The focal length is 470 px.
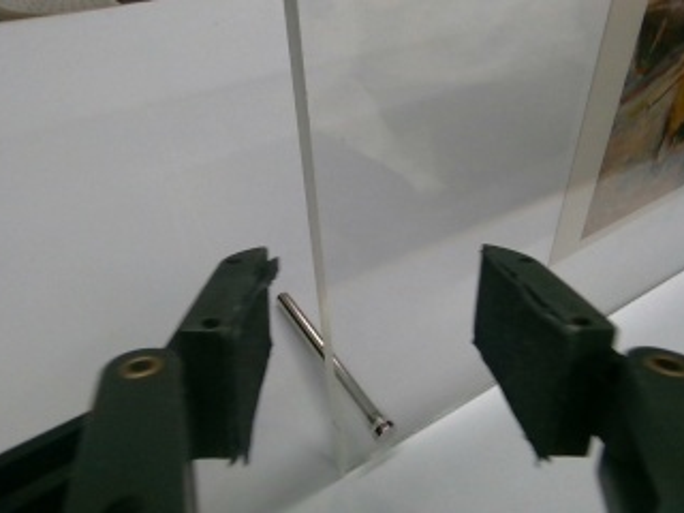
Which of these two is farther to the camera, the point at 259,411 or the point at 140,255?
the point at 140,255

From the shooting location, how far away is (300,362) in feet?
0.564

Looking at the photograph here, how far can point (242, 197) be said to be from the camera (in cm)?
22.9

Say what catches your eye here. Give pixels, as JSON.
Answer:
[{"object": "slim steel pin", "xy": [334, 364]}]

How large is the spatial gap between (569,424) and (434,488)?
0.267 ft

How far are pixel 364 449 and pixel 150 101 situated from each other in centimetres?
24.0

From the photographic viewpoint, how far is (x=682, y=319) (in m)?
0.195

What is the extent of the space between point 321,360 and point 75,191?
15.2 cm

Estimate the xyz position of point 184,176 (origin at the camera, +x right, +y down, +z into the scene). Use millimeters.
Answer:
(-81, -41, 237)

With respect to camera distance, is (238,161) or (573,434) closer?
(573,434)

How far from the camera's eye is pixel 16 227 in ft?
0.680

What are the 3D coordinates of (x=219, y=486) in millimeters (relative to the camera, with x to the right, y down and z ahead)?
(-38, 71, 142)

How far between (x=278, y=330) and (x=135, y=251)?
0.077 metres

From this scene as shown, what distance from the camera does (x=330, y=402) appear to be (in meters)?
0.162

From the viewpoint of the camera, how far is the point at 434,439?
0.155 m

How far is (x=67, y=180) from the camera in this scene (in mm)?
230

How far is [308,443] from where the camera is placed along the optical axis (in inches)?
5.99
